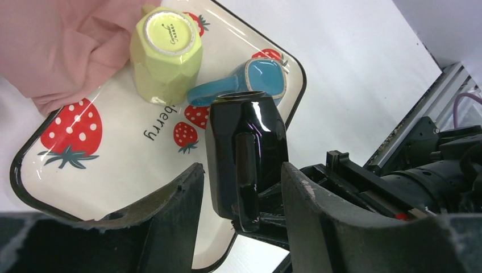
**Which vertical edge of the frame is the closest one to the strawberry tray at column 106, row 151, left or right?**
left

**Looking through the camera, which side of the yellow-green mug at column 166, row 46 does the blue mug at column 258, row 76 sit on, left or right?**
right

**Which way should a wrist camera swing, right or left, to re-center its view from the blue mug at column 258, row 76 to the yellow-green mug at column 166, row 46?**
left

**If the strawberry tray at column 106, row 151 were slid straight up to the top edge of the photo, would it still be in the left half?**
yes

